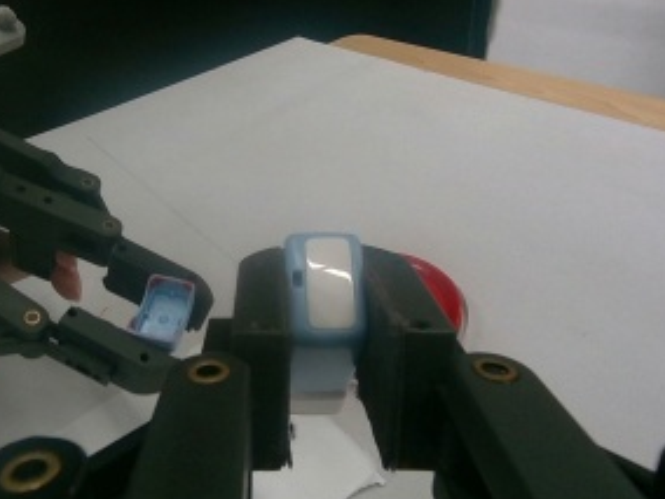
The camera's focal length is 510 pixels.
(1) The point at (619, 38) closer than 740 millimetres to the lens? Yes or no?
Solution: no
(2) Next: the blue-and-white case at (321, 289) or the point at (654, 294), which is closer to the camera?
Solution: the blue-and-white case at (321, 289)
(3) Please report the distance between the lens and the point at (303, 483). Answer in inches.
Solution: 7.7 inches
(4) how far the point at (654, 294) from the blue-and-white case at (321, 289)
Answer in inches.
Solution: 9.3 inches
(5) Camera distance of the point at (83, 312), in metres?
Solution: 0.151 metres
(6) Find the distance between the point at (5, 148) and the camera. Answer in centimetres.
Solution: 17.2 centimetres
